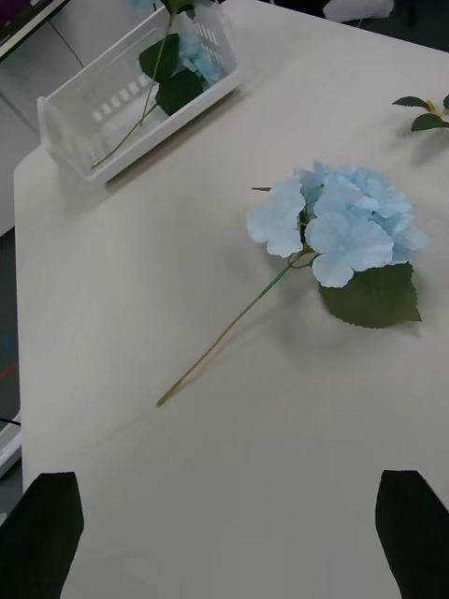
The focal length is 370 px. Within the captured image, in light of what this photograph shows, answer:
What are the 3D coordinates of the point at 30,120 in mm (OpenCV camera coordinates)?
(-1147, -1095, 2206)

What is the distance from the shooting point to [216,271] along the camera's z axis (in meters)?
0.452

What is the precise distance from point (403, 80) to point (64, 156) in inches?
21.21

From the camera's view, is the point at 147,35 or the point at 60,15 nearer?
the point at 147,35

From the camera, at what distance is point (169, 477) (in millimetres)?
344

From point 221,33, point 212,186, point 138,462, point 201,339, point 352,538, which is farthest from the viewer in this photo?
point 221,33

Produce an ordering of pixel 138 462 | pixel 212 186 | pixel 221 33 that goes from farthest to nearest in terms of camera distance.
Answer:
pixel 221 33
pixel 212 186
pixel 138 462

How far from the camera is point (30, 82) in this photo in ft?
6.843

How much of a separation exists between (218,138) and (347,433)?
0.499 metres

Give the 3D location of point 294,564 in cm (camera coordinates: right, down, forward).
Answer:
(5.5, 19.4, 26.7)

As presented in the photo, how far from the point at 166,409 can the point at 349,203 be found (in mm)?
265

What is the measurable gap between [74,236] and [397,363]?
0.556m

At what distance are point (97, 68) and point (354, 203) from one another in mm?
722

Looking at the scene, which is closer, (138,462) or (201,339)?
(138,462)

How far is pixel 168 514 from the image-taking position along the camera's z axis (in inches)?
12.85

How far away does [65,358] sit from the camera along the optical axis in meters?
0.494

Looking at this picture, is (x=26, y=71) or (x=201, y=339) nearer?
(x=201, y=339)

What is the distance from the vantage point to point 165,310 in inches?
18.02

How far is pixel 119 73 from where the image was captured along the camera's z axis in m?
0.782

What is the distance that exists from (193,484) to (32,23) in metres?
2.406

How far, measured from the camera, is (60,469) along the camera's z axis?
0.405 metres

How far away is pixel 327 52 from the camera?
23.41 inches

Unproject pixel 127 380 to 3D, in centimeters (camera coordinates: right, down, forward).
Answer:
(-10.7, 9.2, 42.6)
